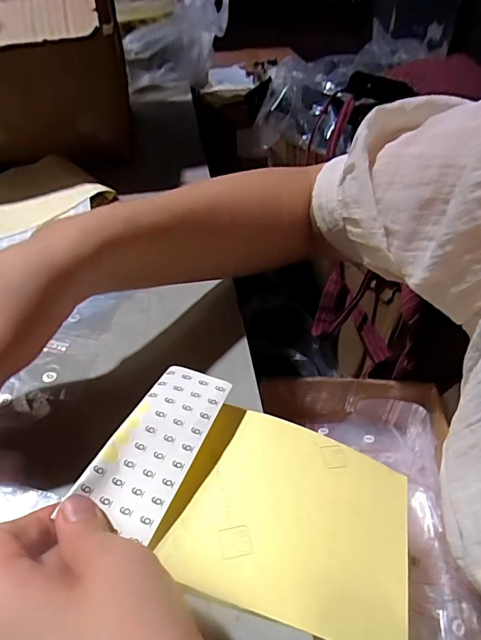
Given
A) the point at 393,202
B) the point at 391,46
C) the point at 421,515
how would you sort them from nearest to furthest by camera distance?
the point at 393,202, the point at 421,515, the point at 391,46

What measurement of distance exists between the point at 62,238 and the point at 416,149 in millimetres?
218

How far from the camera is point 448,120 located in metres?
0.279

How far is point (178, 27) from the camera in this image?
2.789 ft

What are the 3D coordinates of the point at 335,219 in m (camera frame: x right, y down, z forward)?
(0.070, -0.068, 0.335)

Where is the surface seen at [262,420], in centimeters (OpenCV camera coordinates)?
(1.5, 7.2, 28.0)

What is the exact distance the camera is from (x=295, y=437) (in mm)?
274

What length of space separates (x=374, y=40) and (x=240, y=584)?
3.237 feet

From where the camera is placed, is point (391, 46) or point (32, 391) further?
point (391, 46)

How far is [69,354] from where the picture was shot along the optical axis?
33.5cm

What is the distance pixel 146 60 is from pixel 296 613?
2.773ft

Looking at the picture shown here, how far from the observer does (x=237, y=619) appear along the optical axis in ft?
0.604

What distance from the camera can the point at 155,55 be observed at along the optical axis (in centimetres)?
80.4

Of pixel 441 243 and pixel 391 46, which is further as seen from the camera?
pixel 391 46

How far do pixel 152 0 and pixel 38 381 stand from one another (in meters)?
0.797

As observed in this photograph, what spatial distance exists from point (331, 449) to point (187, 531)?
112mm

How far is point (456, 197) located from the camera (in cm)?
23.9

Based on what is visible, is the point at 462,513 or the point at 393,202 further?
the point at 393,202

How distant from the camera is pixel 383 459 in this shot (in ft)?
1.267

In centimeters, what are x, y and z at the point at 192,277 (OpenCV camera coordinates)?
(-3.7, -2.6, 33.5)

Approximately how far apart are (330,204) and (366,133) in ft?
0.164

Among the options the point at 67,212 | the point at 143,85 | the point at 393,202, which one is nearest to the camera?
the point at 393,202

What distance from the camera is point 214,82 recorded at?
1.209m
